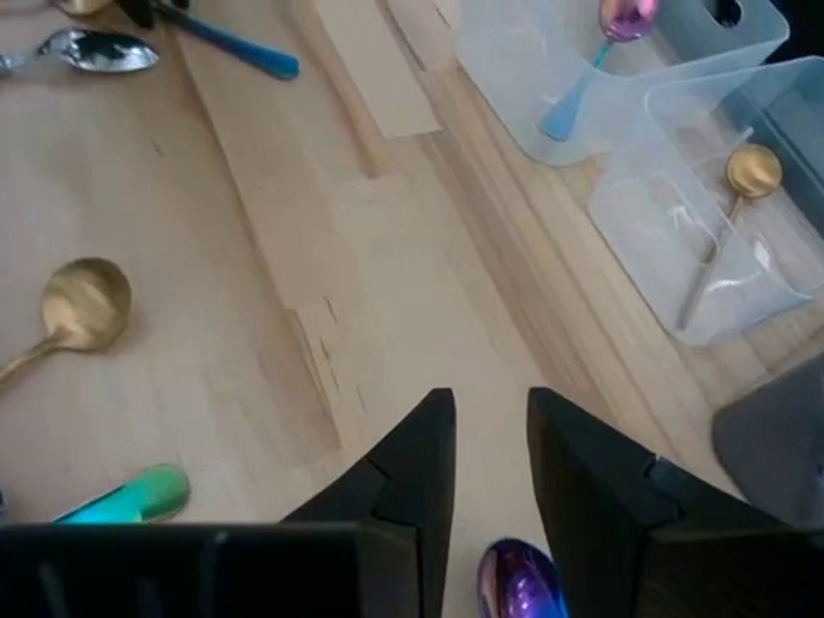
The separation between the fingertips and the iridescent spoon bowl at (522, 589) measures 5 inches.
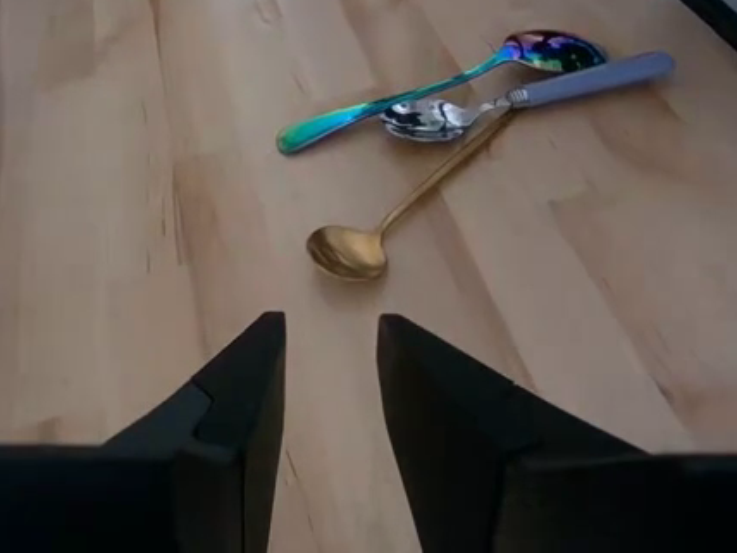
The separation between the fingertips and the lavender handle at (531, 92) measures 10 inches.
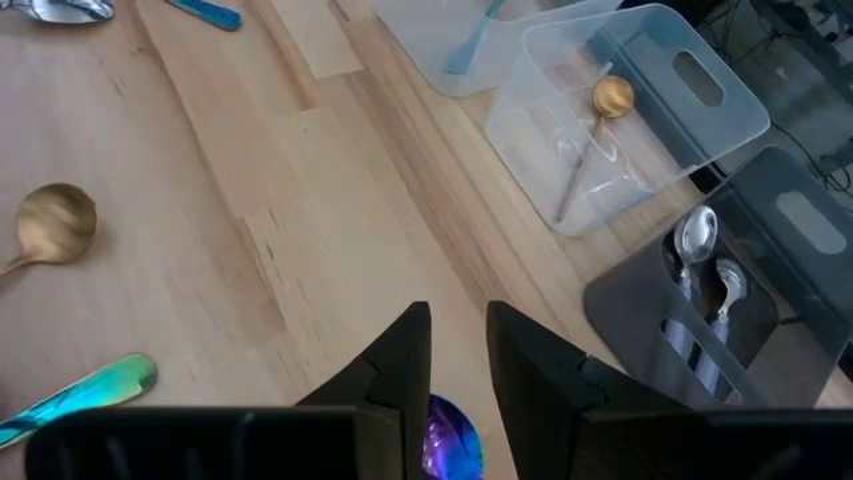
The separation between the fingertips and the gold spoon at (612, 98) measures 14 inches.
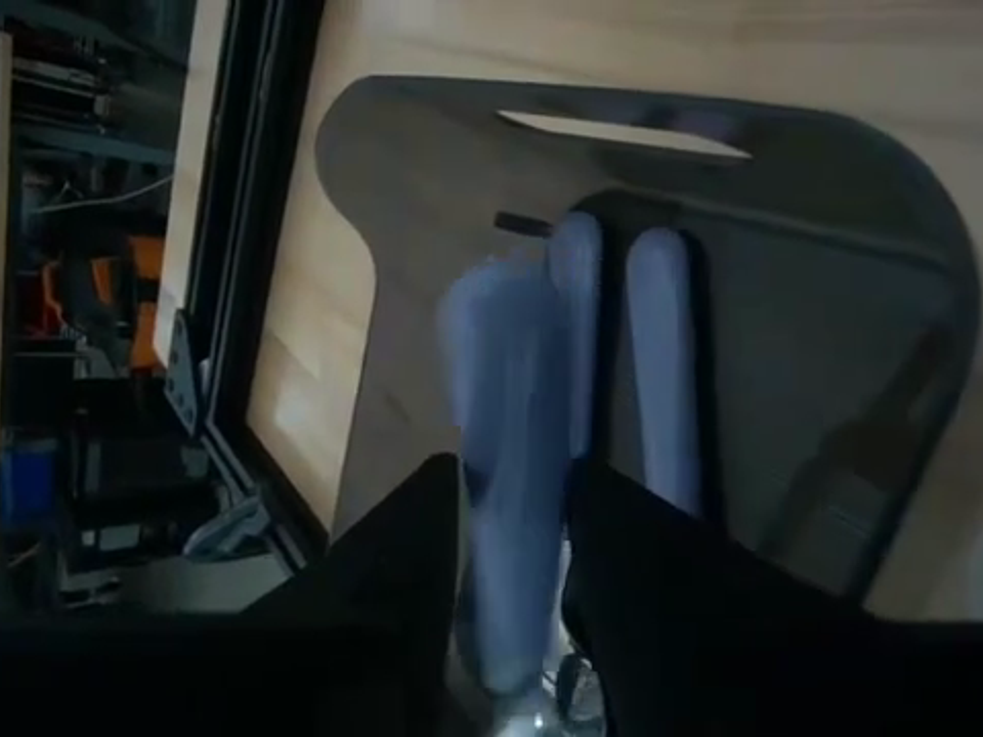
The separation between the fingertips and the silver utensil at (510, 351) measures 1 inch.
